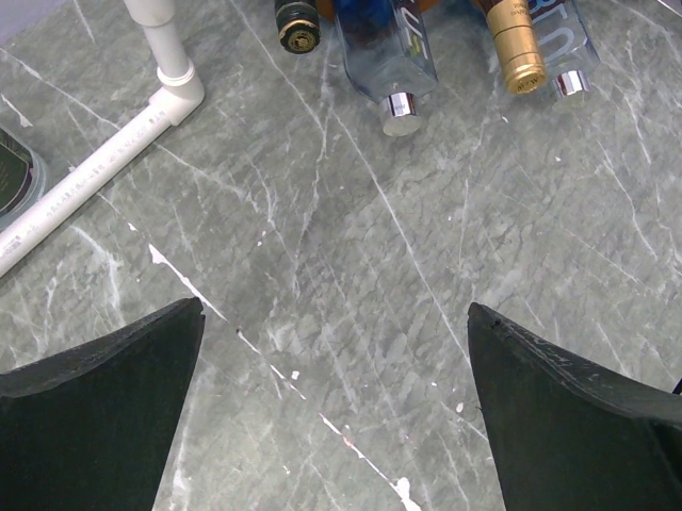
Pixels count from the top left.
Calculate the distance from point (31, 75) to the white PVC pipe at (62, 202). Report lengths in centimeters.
approximately 16.6 centimeters
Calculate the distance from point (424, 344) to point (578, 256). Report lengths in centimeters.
approximately 17.4 centimeters
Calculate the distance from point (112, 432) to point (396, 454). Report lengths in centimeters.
approximately 32.2 centimeters
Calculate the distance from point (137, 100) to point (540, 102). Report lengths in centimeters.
approximately 41.4 centimeters
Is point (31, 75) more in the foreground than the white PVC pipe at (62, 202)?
no
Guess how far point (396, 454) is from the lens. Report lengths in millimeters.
approximately 376 millimeters
